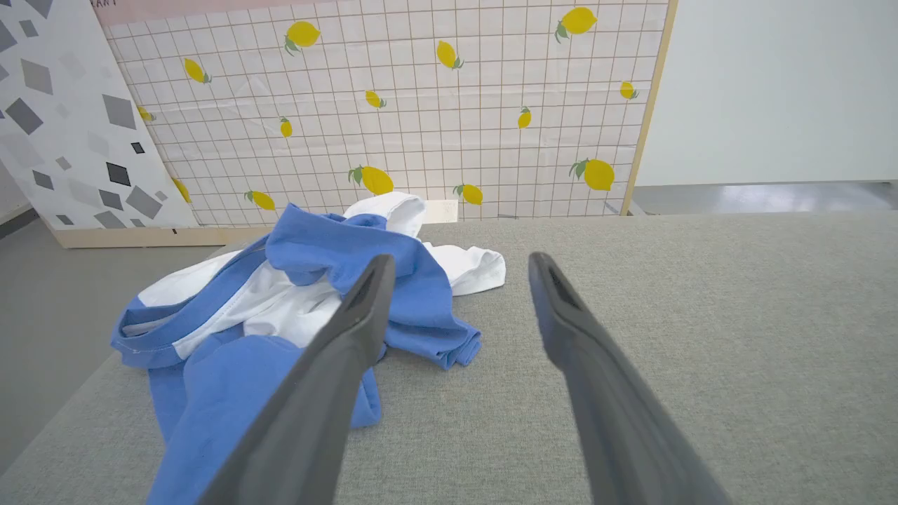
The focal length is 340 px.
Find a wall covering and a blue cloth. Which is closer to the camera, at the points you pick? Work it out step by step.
Wall covering: at (323, 104), depth ≈ 80.6 cm
Blue cloth: at (213, 386), depth ≈ 19.6 cm
Depths: 19.6 < 80.6
Closer to the camera: blue cloth
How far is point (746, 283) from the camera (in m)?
0.301
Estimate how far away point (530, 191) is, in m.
0.913
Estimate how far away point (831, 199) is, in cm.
106.0
